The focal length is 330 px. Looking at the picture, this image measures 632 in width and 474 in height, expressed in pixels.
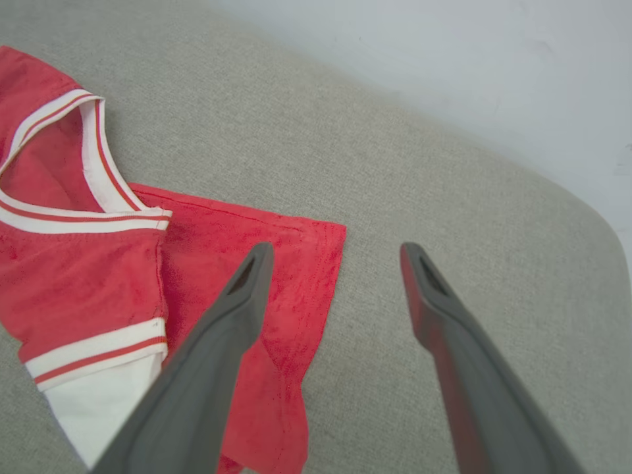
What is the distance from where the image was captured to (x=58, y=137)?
0.821 ft

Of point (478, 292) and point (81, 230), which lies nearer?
point (81, 230)

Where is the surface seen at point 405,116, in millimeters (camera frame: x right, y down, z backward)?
(107, -144, -376)

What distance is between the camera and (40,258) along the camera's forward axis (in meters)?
0.191

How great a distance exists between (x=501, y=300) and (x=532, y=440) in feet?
0.867

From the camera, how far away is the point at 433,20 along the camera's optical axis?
422mm

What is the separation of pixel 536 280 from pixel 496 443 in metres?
0.306

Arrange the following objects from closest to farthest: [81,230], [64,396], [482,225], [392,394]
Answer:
1. [64,396]
2. [81,230]
3. [392,394]
4. [482,225]

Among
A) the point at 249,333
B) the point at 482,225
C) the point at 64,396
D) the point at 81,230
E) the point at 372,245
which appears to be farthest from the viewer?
the point at 482,225

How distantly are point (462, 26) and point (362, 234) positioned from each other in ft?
1.141

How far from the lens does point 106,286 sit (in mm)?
185

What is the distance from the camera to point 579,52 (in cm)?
36.9

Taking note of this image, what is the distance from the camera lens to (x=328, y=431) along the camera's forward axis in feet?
0.708

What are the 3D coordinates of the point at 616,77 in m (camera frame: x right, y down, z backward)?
(0.380, -0.203, -0.367)

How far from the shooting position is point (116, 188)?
0.246 m

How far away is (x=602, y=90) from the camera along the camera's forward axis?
0.386 meters

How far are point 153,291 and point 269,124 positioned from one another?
19.8 centimetres

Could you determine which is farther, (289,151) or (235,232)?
(289,151)

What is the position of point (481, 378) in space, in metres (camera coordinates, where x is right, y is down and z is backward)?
(0.034, 0.029, -0.063)

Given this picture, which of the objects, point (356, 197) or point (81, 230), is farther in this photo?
point (356, 197)

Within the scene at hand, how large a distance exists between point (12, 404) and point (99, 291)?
0.101 m

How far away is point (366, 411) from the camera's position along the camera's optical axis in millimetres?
224

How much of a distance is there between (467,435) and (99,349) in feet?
0.590
